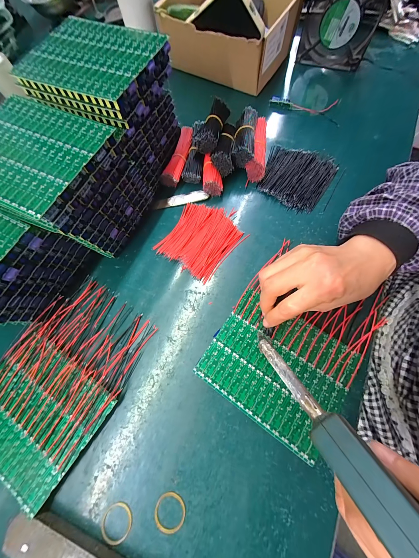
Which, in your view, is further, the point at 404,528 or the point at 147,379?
the point at 147,379

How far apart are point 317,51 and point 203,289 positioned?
0.514 m

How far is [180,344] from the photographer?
27.7cm

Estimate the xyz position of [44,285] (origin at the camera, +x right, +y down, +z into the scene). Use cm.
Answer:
(-21.0, 0.8, 27.5)

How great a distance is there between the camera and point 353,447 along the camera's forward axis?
141 millimetres

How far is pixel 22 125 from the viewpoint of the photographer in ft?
0.782

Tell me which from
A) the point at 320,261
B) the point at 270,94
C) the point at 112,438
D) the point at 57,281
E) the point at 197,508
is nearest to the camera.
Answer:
the point at 320,261

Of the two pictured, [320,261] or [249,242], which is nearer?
[320,261]

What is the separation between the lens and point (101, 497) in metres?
0.226

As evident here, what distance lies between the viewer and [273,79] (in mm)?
438

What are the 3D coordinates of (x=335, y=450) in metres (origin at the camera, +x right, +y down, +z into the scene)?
(0.084, 0.114, 0.143)

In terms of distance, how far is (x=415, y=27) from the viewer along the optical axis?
1.373 ft

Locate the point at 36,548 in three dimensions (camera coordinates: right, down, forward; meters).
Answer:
(-0.165, 0.258, 0.206)

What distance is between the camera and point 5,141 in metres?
0.231

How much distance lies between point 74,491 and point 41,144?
370mm

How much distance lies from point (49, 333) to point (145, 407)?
0.154 m

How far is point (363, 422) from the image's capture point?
313 millimetres

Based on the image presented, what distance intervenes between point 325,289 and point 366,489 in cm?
13.1

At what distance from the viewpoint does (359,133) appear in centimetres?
37.1

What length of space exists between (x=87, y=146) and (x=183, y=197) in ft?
0.497

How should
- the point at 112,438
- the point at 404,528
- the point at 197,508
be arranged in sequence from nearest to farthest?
the point at 404,528
the point at 197,508
the point at 112,438

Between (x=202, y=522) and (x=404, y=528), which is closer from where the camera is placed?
(x=404, y=528)

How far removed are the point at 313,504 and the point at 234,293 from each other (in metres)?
0.229
